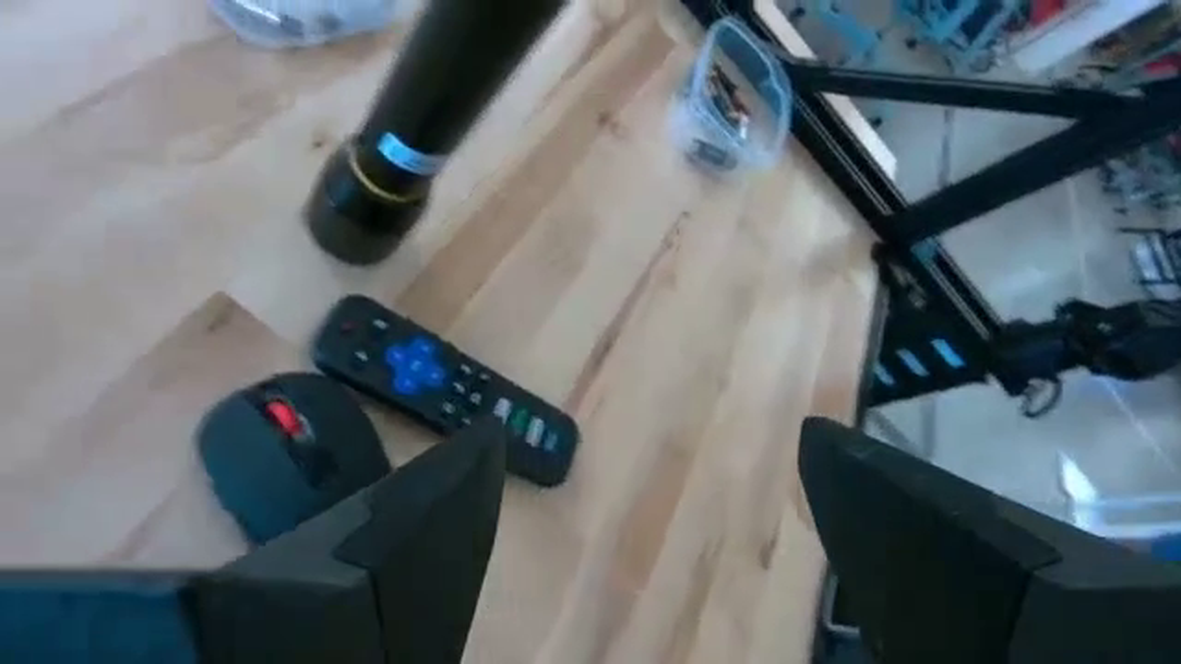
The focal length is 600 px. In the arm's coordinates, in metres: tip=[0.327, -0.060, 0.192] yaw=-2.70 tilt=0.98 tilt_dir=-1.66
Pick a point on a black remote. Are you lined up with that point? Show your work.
Black remote: at (375, 351)
Where the gripper would land if lowered vertically: (338, 545)
Offset right in the picture ≈ -0.004 m
Offset up in the picture ≈ 0.084 m
Picture right, in the arm's axes = (cos(yaw), sin(yaw)) = (cos(-2.70), sin(-2.70)) = (-0.904, -0.427)
Picture up, in the arm's axes = (-sin(yaw), cos(yaw)) = (0.427, -0.904)
Move = offset right · picture right + offset up · picture up = -0.004 · (-0.904, -0.427) + 0.084 · (0.427, -0.904) = (0.039, -0.074) m
Target = tip + move = (0.327, -0.060) + (0.039, -0.074) = (0.366, -0.134) m
Distance to move = √(0.039² + (-0.074)²) = 0.084 m
Lined up (within 0.02 m)? 0.084 ≥ 0.02, so no
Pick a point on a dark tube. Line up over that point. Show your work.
Dark tube: at (473, 37)
Where the gripper would land if lowered vertically: (338, 545)
Offset right in the picture ≈ -0.027 m, after correcting for the viewing angle (in raw pixels, the point is right of the landing spot)
Offset up in the picture ≈ 0.134 m
Picture right, in the arm's axes = (cos(yaw), sin(yaw)) = (cos(-2.70), sin(-2.70)) = (-0.904, -0.427)
Picture up, in the arm's axes = (-sin(yaw), cos(yaw)) = (0.427, -0.904)
Move = offset right · picture right + offset up · picture up = -0.027 · (-0.904, -0.427) + 0.134 · (0.427, -0.904) = (0.082, -0.110) m
Target = tip + move = (0.327, -0.060) + (0.082, -0.110) = (0.409, -0.170) m
Distance to move = √(0.082² + (-0.110)²) = 0.137 m
Lined up before moving (within 0.02 m)? 0.137 ≥ 0.02, so no
